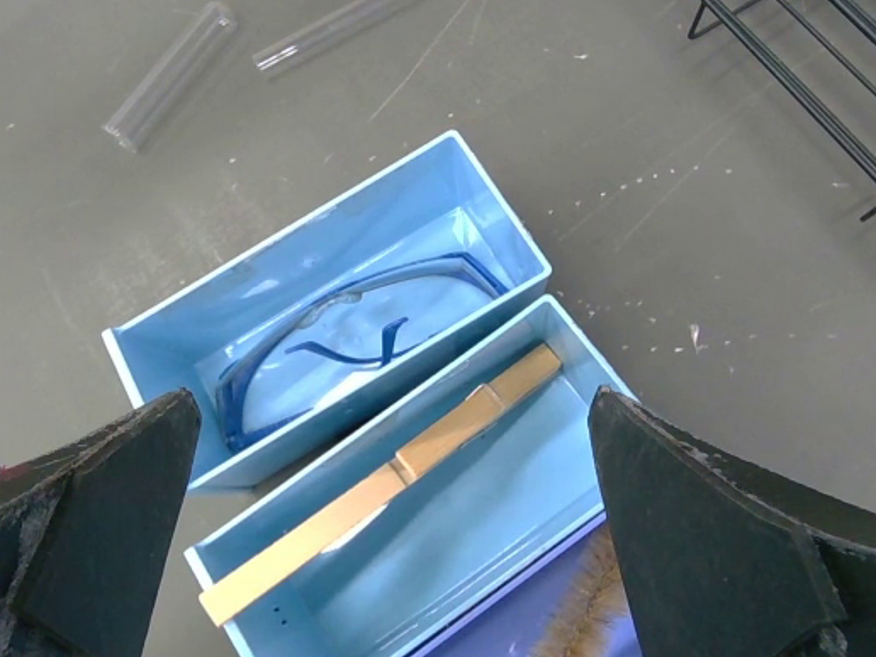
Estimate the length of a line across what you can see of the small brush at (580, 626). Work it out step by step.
Real size ≈ 2.1 cm
Edge pixels: (555, 615), (608, 639)
Size in pixels = sqrt((608 - 555)^2 + (639 - 615)^2) = 58 px
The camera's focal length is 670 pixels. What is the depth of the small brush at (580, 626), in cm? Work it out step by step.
Distance from the camera = focal length * real size / size in pixels = 670 * 2.1 / 58 = 24.3 cm
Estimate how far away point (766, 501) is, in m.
0.086
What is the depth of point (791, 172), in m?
0.328
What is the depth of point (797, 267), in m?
0.316
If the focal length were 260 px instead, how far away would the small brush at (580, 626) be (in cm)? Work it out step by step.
Distance from the camera = focal length * real size / size in pixels = 260 * 2.1 / 58 = 9.4 cm
